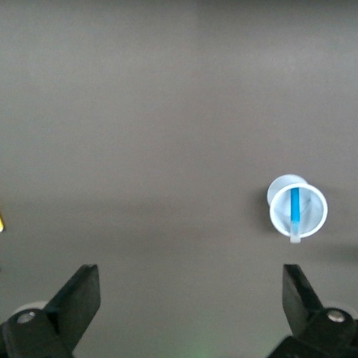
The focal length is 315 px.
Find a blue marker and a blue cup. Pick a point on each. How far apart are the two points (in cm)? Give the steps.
Blue marker: pixel (295, 205), depth ≈ 51.8 cm
Blue cup: pixel (315, 212), depth ≈ 53.7 cm
Difference in the image plane ≈ 4.3 cm
Depth difference = 53.7 - 51.8 = 1.9 cm
Straight-line distance = √(difference in the image plane² + depth difference²) = √(4.3² + 1.9²) = 4.7 cm
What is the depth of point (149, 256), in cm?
64.0
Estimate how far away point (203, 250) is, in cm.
62.8
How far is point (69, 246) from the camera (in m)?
0.65
